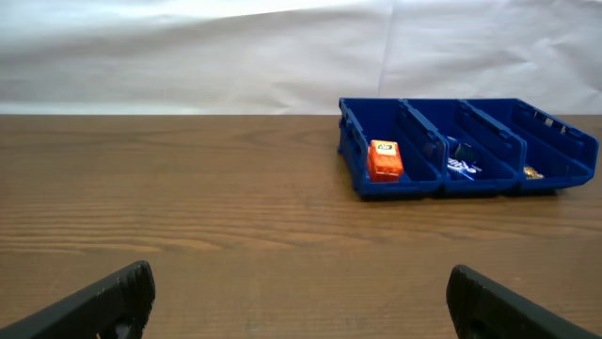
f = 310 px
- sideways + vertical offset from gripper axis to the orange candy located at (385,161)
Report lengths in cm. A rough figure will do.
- 10 cm to the right and 9 cm down
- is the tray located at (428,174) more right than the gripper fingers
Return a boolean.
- true
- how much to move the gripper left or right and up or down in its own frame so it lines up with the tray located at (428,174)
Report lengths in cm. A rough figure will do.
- 15 cm to the right and 10 cm down
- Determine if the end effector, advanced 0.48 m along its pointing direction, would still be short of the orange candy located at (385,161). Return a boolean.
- false
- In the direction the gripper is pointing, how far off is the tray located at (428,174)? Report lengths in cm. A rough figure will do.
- 28 cm
